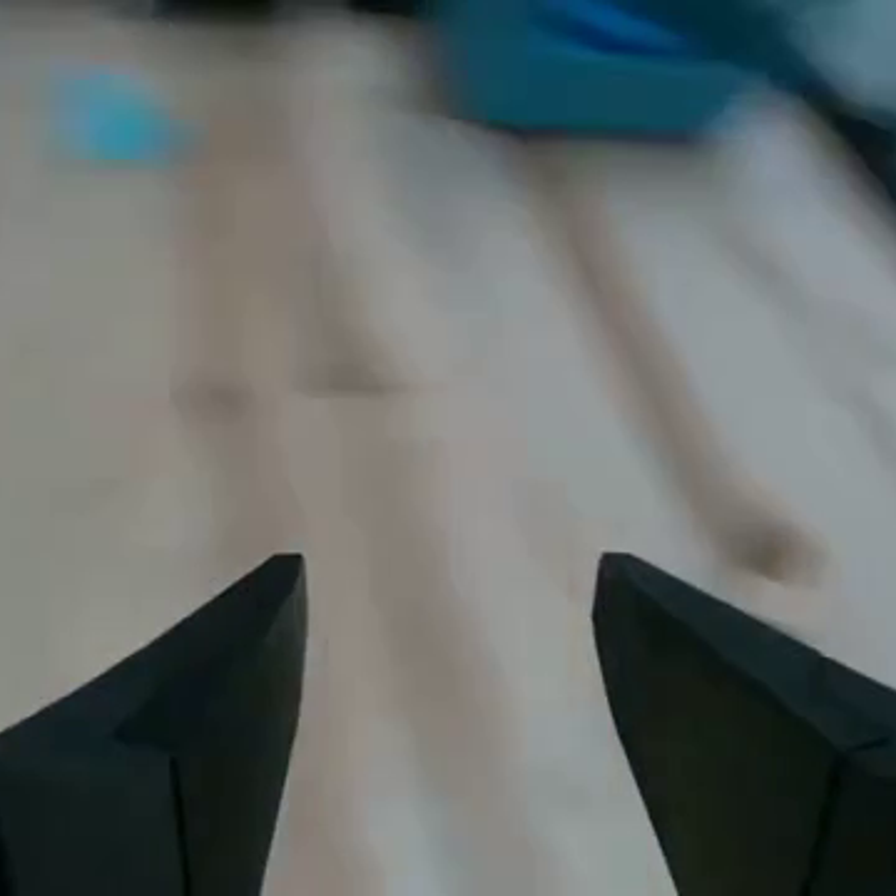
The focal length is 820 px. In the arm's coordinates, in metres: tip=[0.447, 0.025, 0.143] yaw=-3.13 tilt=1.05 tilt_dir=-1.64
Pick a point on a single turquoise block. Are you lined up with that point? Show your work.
Single turquoise block: pixel (110, 118)
Spot straight below the gripper: (343, 854)
Offset right in the image ~ -0.122 m
Offset up in the image ~ 0.309 m
Image right, in the arm's axes = (cos(yaw), sin(yaw)) = (cos(-3.13), sin(-3.13)) = (-1.000, -0.012)
Image up, in the arm's axes = (-sin(yaw), cos(yaw)) = (0.012, -1.000)
Move = offset right * image right + offset up * image up = -0.122 * (-1.000, -0.012) + 0.309 * (0.012, -1.000) = (0.126, -0.308) m
Goal = tip + move = (0.447, 0.025) + (0.126, -0.308) = (0.573, -0.283) m
Distance to move = sqrt(0.126**2 + (-0.308)**2) = 0.333 m
Lined up (within 0.02 m)? 0.333 >= 0.02, so no
